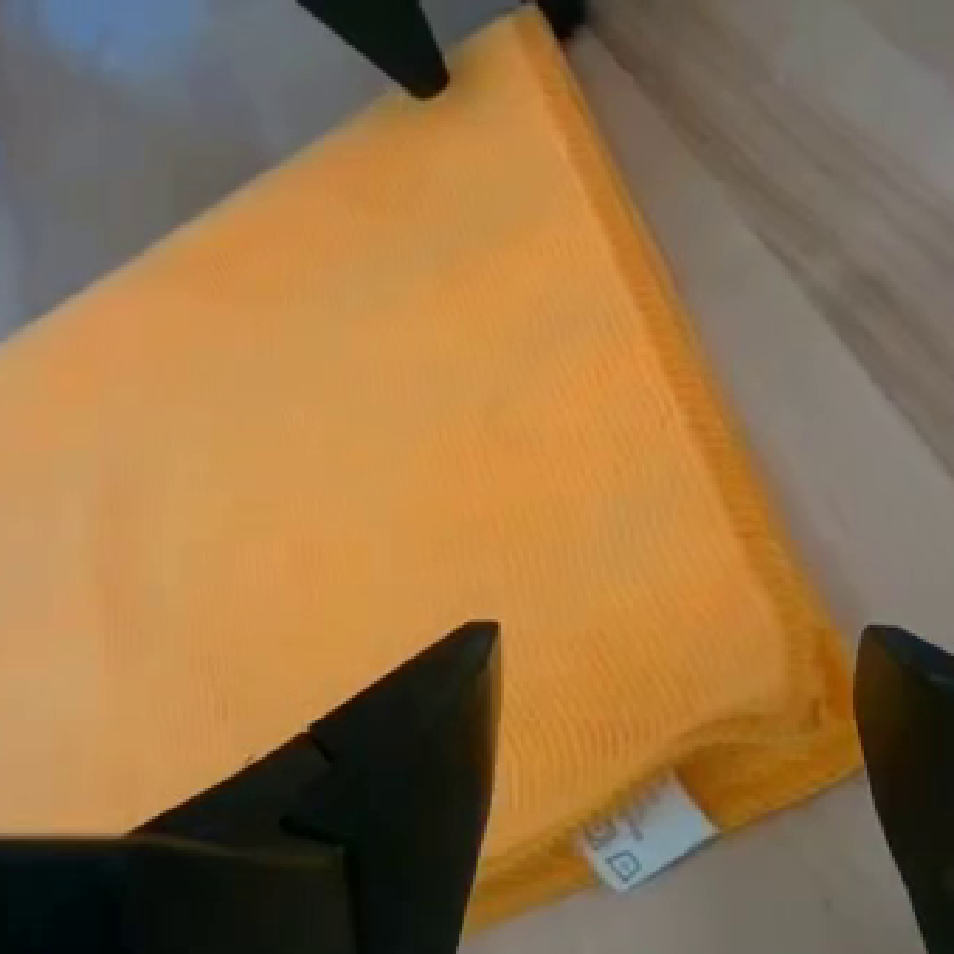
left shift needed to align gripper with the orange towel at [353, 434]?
Yes.
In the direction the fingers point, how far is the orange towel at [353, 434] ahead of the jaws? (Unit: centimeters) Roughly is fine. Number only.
11
